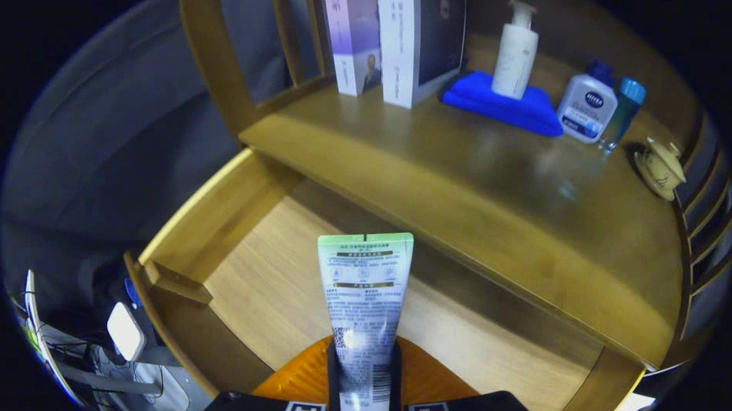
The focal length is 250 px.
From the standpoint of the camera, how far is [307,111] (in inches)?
9.22

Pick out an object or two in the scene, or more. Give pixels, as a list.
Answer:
- open wooden drawer (256, 282)

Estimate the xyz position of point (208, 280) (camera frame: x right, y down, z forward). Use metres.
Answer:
(-0.178, 0.090, 0.231)

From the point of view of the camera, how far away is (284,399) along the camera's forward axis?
0.061 m

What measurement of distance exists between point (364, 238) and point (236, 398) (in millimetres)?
86

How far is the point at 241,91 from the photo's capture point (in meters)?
0.206

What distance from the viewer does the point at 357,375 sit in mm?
100

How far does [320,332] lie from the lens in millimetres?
188

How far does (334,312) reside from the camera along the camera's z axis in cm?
10.2

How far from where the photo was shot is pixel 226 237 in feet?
0.791

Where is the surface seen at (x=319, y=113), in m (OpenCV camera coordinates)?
(-0.045, -0.104, 0.228)

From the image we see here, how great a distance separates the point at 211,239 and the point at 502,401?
27.5 cm

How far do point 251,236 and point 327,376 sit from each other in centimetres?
21.8

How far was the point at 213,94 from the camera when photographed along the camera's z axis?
0.603 feet

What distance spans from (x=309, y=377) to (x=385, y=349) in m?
0.041
